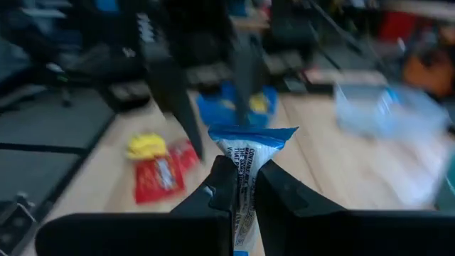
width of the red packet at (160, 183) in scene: 0.07 m
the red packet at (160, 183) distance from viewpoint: 0.34 m
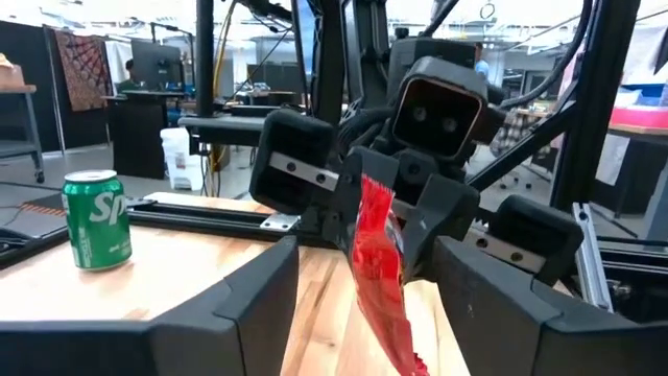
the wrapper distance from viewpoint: 0.10 m
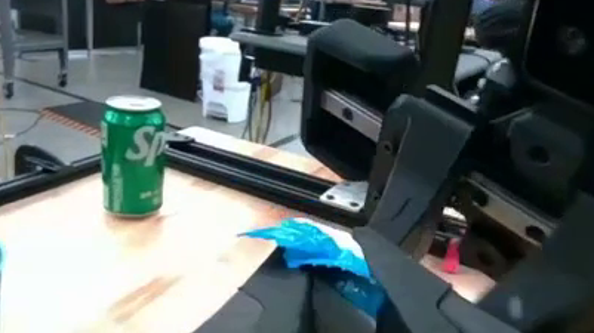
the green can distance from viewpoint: 0.48 m
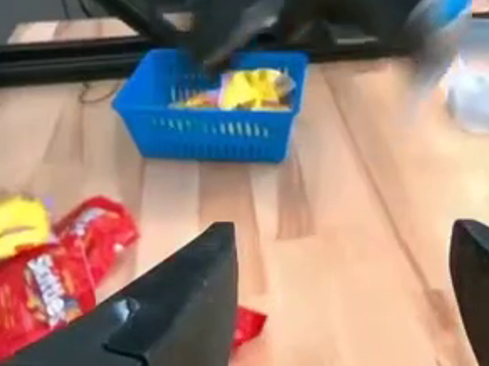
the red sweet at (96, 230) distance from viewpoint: 0.38 m
